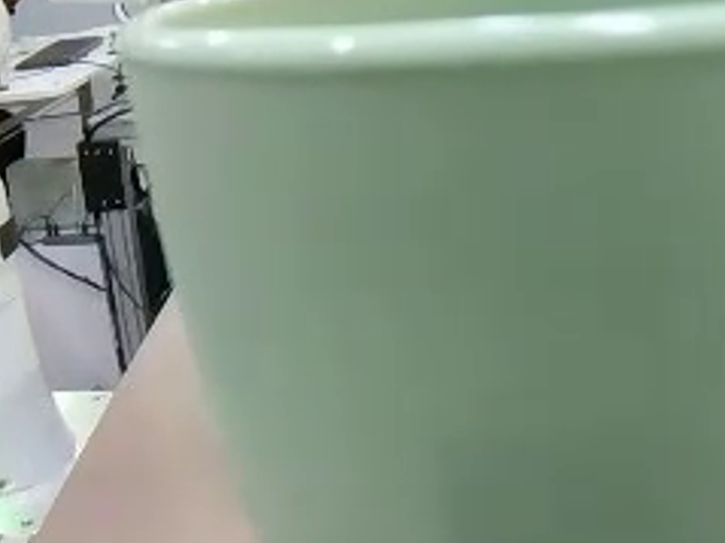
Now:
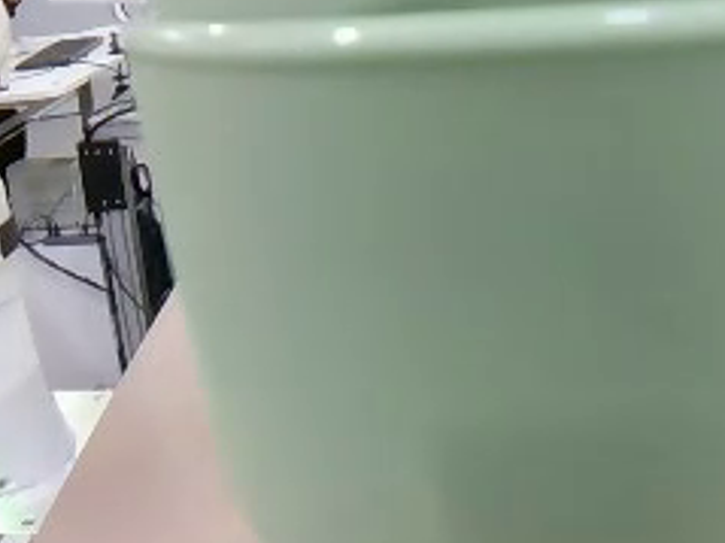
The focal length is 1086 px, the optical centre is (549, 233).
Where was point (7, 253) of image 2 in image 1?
[7, 253]
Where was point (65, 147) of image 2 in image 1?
[64, 147]
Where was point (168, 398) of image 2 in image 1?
[167, 401]
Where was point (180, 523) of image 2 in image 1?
[179, 525]
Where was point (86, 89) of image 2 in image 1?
[86, 89]
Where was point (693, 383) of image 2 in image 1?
[701, 408]
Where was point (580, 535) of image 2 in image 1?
out of view
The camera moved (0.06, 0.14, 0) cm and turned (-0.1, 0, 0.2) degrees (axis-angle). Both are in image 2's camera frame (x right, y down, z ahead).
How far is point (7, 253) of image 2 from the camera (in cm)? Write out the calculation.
Match in image 1: (7, 253)
Lens distortion: too large to triangulate
Depth ~ 77.6 cm
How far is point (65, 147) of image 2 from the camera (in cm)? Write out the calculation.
Match in image 1: (64, 147)
Lens distortion: too large to triangulate
Depth ~ 254.3 cm
